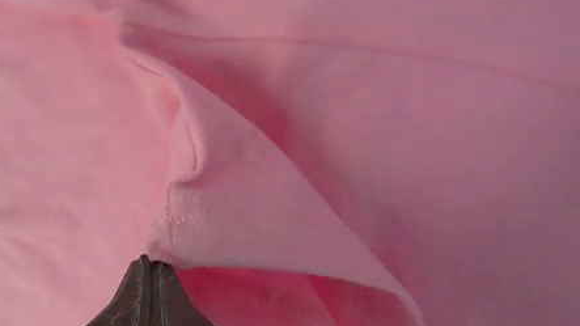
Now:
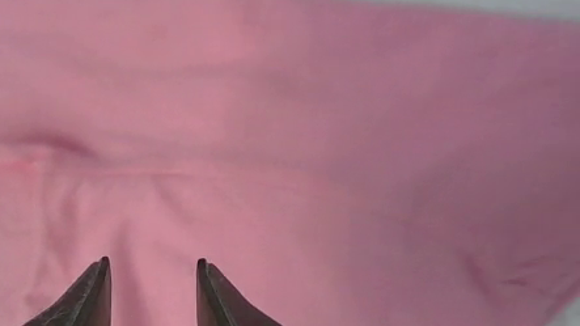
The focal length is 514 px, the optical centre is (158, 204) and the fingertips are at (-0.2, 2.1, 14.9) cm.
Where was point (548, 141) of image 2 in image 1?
out of view
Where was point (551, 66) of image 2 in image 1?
out of view
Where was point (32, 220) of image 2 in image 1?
[87, 95]
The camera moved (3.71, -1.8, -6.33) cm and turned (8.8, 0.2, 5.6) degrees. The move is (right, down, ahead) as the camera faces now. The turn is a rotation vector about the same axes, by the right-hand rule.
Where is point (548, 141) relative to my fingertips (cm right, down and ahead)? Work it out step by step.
In image 1: out of view, so can't triangulate
Depth ≈ 16.9 cm
Right of the camera ≈ 13.0 cm
Down from the camera ≈ -2.1 cm
Offset = (right, down, depth) − fingertips = (13.0, -2.1, 16.9) − (-0.2, 2.1, 14.9) = (13.2, -4.2, 2.0) cm
Between the fingers? no
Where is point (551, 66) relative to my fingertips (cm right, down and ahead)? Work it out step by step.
In image 1: out of view, so can't triangulate
Depth ≈ 16.6 cm
Right of the camera ≈ 12.9 cm
Down from the camera ≈ -4.5 cm
Offset = (right, down, depth) − fingertips = (12.9, -4.5, 16.6) − (-0.2, 2.1, 14.9) = (13.1, -6.6, 1.7) cm
Between the fingers? no
